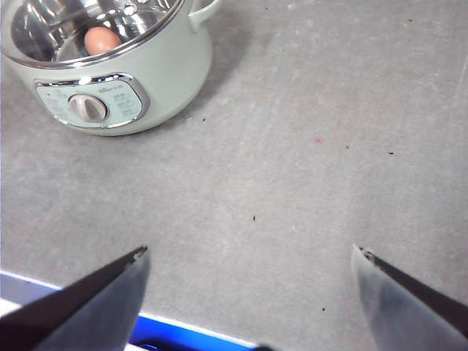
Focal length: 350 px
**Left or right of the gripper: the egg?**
left

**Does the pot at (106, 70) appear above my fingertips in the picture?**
yes

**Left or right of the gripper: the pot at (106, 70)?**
left

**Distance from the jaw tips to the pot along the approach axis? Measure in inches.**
10.6 inches

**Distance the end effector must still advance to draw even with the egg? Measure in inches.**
14.8 inches

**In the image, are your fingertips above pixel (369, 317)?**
yes

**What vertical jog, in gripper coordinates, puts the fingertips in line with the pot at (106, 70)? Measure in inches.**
2.0 inches up

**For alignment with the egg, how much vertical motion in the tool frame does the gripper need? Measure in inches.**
3.3 inches up

